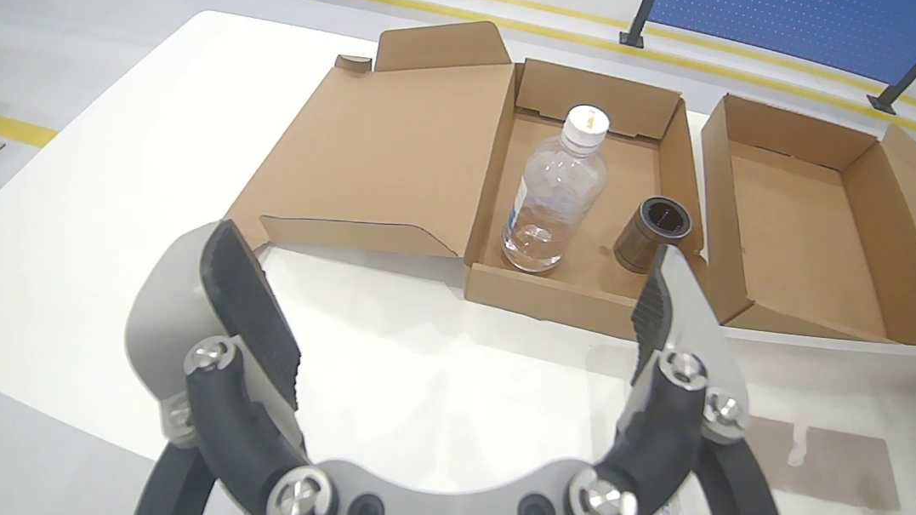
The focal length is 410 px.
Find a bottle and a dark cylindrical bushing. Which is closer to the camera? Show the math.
Bottle: at (563, 179), depth ≈ 31.6 cm
Dark cylindrical bushing: at (661, 219), depth ≈ 40.0 cm
Comparison: 31.6 < 40.0
Closer to the camera: bottle
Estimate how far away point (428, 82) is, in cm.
53.5
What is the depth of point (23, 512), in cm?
78.8
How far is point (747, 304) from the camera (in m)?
0.346
